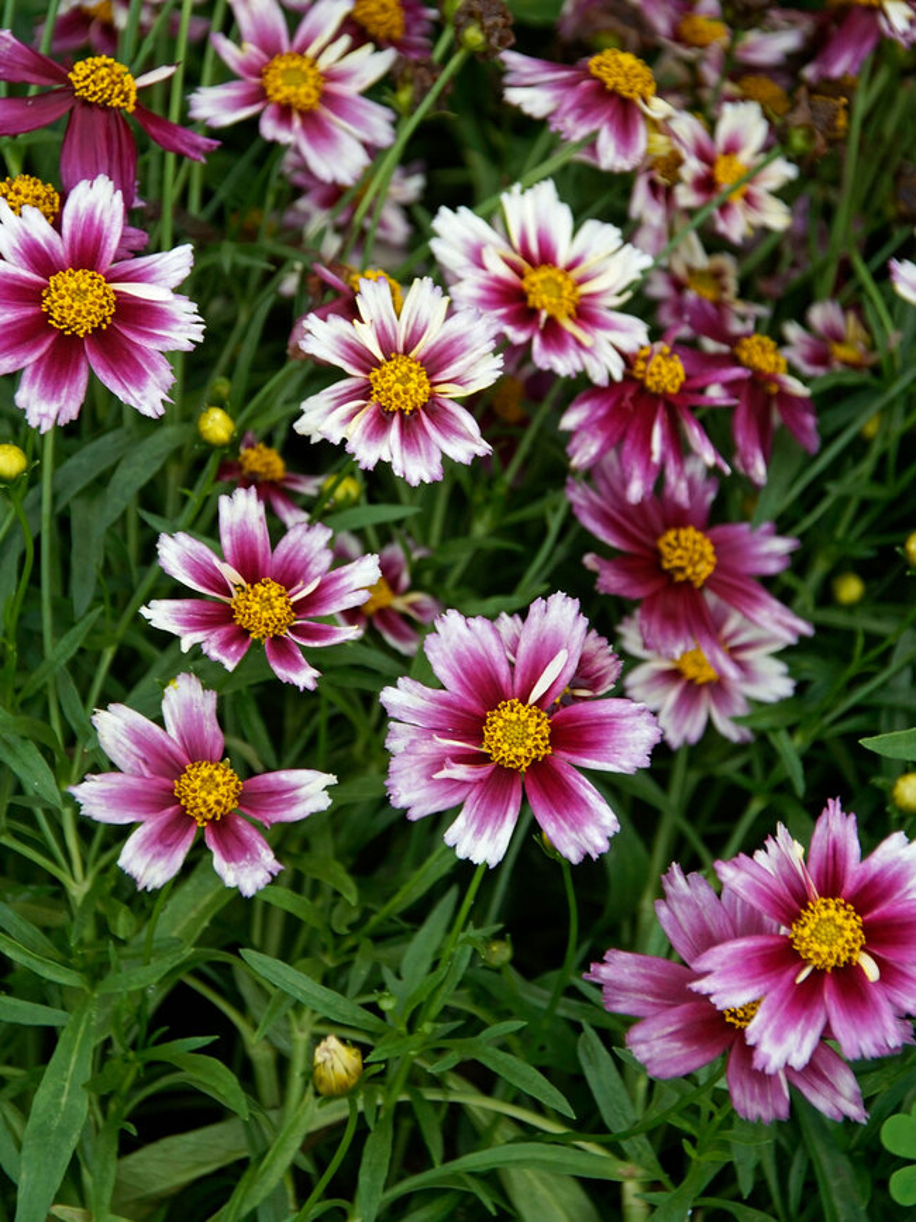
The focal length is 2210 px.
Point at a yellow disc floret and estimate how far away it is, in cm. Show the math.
Location: (827, 933)
Endpoints: (789, 930), (864, 937)
Size in pixels = sqrt((864 - 789)**2 + (937 - 930)**2) = 75 px
True size ~ 1.3 cm
Depth = focal length * true size / size in pixels = 2210 * 1.3 / 75 = 38.3 cm
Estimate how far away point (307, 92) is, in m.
0.50
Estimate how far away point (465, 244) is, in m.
0.47
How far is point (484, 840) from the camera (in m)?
0.38
